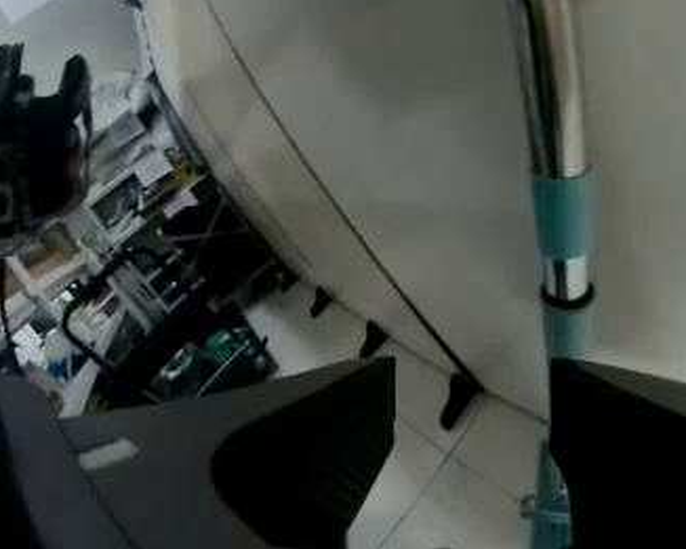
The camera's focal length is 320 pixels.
Depth-wise, the point at <615, 179> or the point at <402, 455>: which comes first?

point at <615, 179>

Ranking the point at <623, 62> and the point at <672, 285> by distance from the camera, which comes out farther?

point at <672, 285>

Which of these two is further from the camera: the point at <289, 173>, the point at <194, 144>?

point at <194, 144>

The point at <240, 190> is how far from the camera, in millimeters? Digits only.

1595

